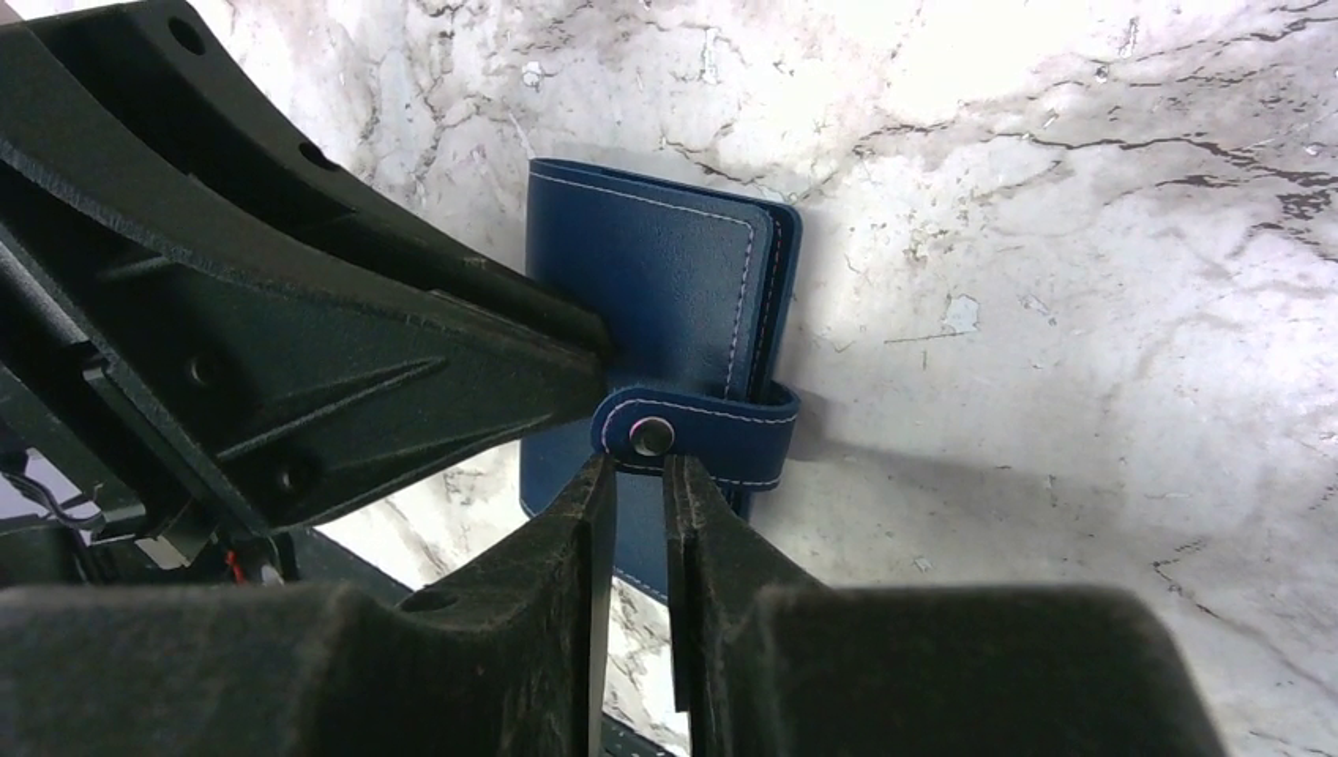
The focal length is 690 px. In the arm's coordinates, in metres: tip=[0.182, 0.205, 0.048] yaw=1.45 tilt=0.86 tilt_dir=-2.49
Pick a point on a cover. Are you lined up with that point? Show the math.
Cover: pixel (710, 426)
Going straight down, the gripper lands at: (652, 462)
Offset right in the picture ≈ 0.010 m
Offset up in the picture ≈ 0.008 m
Picture right, in the arm's axes = (cos(yaw), sin(yaw)) = (cos(1.45), sin(1.45)) = (0.121, 0.993)
Picture up, in the arm's axes = (-sin(yaw), cos(yaw)) = (-0.993, 0.121)
Move = offset right · picture right + offset up · picture up = 0.010 · (0.121, 0.993) + 0.008 · (-0.993, 0.121) = (-0.007, 0.011) m
Goal = tip + move = (0.182, 0.205) + (-0.007, 0.011) = (0.175, 0.216) m
Length of the move = √((-0.007)² + 0.011²) = 0.013 m
Lined up (within 0.02 m)? 0.013 < 0.02, so yes
